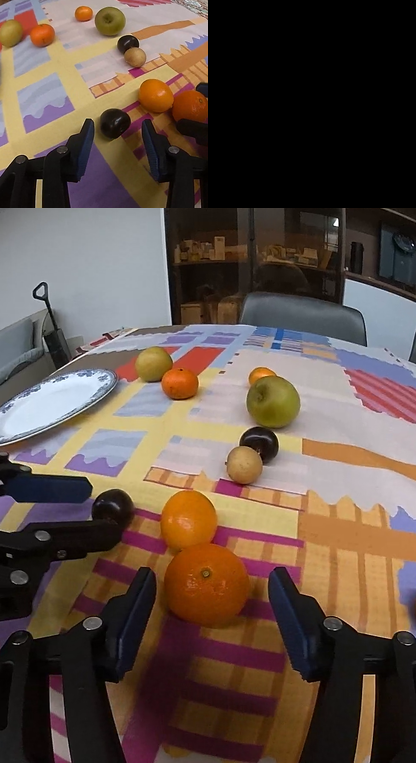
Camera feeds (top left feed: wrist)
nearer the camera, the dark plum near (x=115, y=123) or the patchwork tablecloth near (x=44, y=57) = dark plum
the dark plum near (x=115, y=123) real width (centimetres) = 2.8
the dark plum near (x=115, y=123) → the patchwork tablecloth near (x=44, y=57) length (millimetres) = 148
